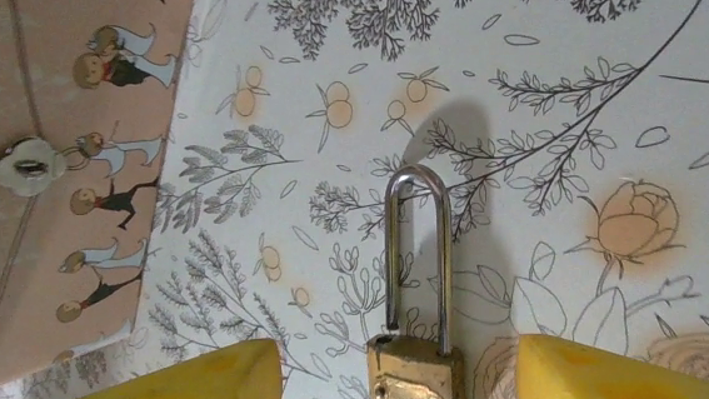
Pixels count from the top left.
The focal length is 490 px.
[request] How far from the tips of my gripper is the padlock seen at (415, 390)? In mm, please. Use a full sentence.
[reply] The gap from the gripper tips to the padlock seen at (415, 390) is around 54 mm.
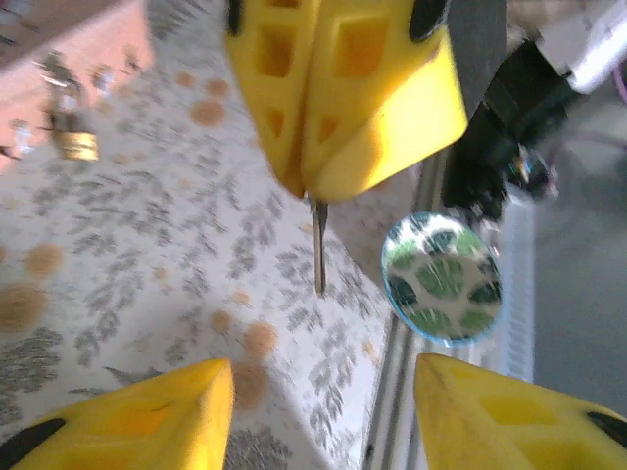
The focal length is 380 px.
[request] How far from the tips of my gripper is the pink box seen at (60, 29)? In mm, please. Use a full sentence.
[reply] The gap from the gripper tips to the pink box seen at (60, 29) is around 390 mm.
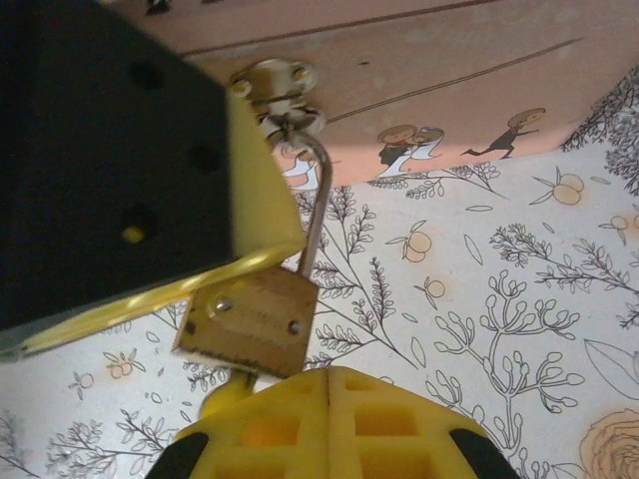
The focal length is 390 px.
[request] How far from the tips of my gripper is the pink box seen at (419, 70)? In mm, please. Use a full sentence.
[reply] The gap from the gripper tips to the pink box seen at (419, 70) is around 88 mm.
